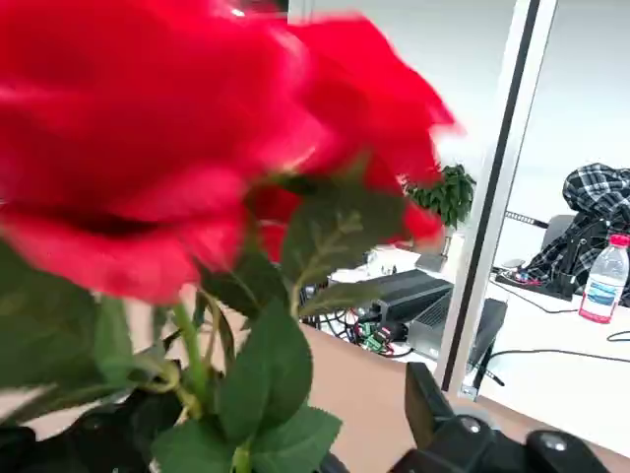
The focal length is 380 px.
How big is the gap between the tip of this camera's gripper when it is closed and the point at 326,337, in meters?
0.559

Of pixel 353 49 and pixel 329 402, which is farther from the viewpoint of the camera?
pixel 329 402

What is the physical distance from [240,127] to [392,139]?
44mm

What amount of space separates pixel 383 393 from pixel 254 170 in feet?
1.766

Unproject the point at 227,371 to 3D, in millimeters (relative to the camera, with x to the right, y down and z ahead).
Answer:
(-26, 38, 110)

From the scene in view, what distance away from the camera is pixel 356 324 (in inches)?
29.25

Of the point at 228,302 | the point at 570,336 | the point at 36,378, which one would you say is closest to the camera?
the point at 36,378

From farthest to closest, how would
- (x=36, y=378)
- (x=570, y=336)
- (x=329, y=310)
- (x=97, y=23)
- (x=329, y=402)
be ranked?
1. (x=570, y=336)
2. (x=329, y=402)
3. (x=329, y=310)
4. (x=36, y=378)
5. (x=97, y=23)

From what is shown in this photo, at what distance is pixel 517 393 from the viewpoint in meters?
0.595

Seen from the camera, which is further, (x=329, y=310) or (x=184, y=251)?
(x=329, y=310)

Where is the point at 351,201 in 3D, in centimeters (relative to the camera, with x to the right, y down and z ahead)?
(1.0, -1.2, 11.3)

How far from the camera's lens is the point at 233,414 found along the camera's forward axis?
0.364 ft

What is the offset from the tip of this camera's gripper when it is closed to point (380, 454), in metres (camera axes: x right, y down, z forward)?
(0.084, 0.201, 0.292)

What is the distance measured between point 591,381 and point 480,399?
0.246m

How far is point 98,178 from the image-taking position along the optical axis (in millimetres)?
79

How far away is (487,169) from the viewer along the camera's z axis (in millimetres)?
480

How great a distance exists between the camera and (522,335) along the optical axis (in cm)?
79.7

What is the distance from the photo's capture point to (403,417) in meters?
0.514

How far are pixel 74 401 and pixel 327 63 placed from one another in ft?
0.369

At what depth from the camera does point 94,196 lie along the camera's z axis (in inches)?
3.16

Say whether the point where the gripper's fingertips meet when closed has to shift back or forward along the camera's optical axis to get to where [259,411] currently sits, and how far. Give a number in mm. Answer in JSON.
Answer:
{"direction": "back", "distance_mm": 45}

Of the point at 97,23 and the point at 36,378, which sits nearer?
the point at 97,23

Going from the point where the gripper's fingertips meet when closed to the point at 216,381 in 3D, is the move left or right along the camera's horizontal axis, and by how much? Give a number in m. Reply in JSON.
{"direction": "left", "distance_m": 0.025}

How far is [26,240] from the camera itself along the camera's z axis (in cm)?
7.8

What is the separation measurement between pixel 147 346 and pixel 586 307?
0.963 meters

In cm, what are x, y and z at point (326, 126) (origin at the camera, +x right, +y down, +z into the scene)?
(0.2, -3.0, 9.9)

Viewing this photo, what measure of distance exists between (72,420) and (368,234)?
497mm
